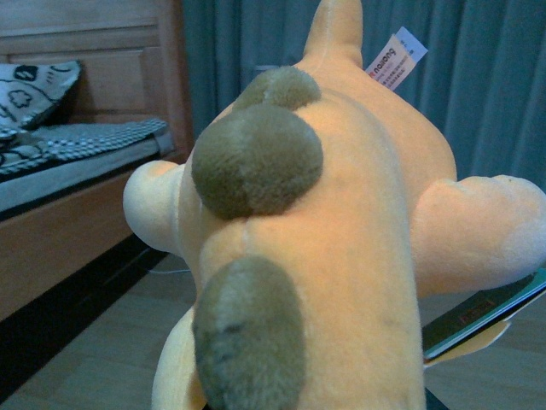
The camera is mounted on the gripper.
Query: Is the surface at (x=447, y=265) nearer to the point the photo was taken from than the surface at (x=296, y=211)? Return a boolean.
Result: false
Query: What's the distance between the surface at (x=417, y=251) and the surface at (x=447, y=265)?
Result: 1 centimeter
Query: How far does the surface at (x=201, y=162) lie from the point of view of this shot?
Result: 6 centimeters
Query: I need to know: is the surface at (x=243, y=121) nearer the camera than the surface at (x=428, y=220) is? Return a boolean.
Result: true
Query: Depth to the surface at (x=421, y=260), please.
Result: 11 centimeters
